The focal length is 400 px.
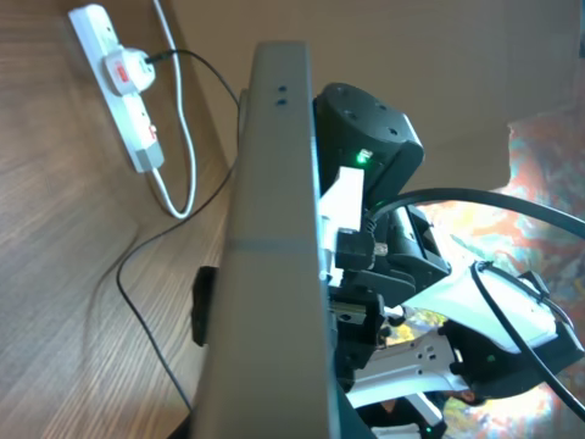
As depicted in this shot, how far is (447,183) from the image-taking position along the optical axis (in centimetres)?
93.8

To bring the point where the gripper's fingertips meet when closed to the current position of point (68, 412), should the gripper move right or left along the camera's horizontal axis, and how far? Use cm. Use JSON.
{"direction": "left", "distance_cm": 18.3}

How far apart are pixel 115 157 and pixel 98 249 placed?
12.5 cm

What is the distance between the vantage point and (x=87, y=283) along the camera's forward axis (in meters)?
0.38

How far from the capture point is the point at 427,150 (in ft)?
2.98

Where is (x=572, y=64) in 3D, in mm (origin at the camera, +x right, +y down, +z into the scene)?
(580, -323, 834)

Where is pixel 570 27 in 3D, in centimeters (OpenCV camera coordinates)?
(56.0, -38.7, 80.8)

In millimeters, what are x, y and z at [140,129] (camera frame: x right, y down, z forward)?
(-195, -115, 499)

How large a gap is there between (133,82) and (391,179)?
0.36m

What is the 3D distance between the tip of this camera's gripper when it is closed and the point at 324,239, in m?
0.06

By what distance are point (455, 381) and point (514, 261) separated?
2.35 m

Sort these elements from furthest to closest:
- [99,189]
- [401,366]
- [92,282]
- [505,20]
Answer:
[505,20] → [401,366] → [99,189] → [92,282]

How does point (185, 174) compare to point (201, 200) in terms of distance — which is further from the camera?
point (201, 200)

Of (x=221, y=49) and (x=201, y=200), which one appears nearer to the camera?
(x=201, y=200)

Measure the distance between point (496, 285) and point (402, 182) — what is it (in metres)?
0.16

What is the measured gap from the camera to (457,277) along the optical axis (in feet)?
1.04

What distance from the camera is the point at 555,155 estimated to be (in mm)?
2177

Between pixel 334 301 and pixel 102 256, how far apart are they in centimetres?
30.2

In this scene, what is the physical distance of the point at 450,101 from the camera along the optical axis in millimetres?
866

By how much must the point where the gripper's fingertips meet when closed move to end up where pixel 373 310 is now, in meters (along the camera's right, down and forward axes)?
(0.046, 0.013, 0.113)

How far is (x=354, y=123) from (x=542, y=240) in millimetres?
2651

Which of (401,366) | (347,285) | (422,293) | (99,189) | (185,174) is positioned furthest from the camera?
(185,174)

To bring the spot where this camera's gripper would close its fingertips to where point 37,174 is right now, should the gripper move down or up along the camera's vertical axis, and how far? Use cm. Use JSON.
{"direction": "up", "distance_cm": 7.4}

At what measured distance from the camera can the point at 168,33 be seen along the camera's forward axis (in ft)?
2.31

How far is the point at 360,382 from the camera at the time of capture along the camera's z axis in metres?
0.48

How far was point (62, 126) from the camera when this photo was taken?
15.28 inches
